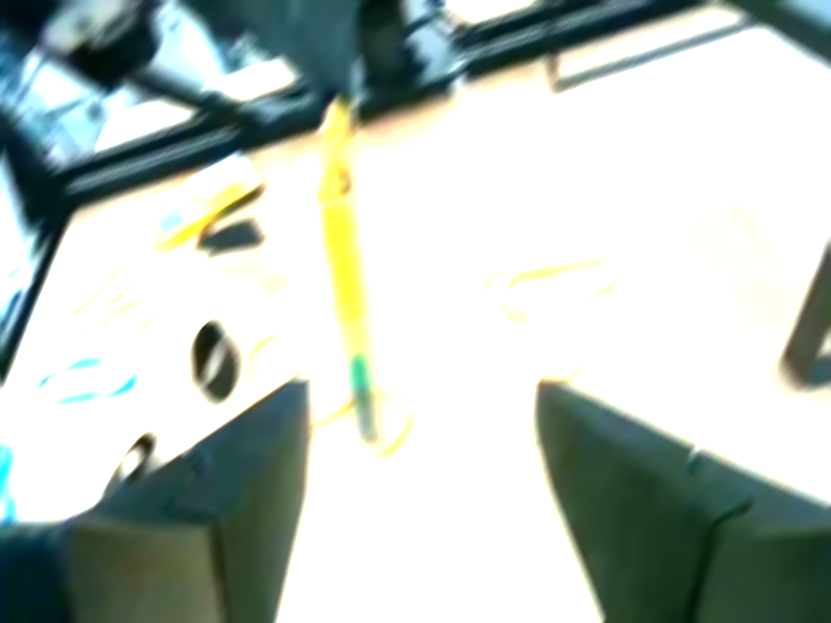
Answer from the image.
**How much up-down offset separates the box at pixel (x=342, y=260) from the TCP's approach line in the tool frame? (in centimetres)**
up 1.4 cm

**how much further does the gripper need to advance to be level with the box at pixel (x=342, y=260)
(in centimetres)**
5.5 cm

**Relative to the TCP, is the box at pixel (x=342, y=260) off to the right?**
nope

